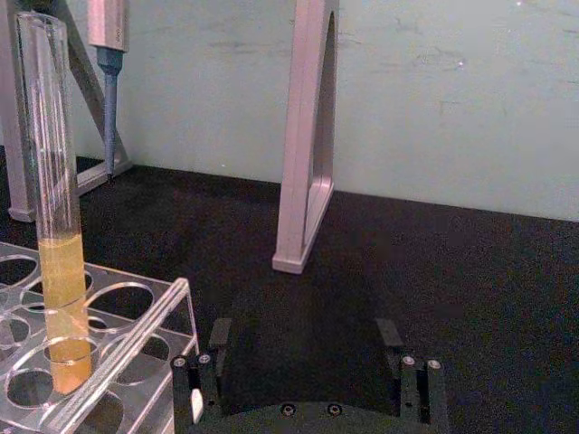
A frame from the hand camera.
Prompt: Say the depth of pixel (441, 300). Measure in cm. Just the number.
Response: 27.8

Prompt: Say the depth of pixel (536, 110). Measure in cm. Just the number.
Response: 35.6

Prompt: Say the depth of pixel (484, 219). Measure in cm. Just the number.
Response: 39.2

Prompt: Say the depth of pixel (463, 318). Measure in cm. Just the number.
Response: 26.1

